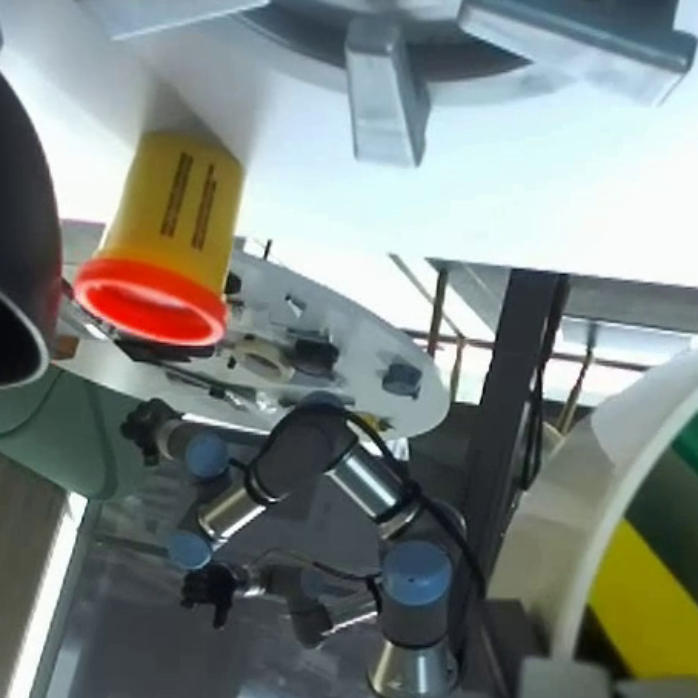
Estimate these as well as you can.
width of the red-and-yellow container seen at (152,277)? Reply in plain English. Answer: About 4.0 centimeters.
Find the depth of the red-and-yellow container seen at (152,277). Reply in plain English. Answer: Depth: 35.6 centimeters.
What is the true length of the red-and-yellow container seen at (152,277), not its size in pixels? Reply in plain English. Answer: around 6.9 centimeters
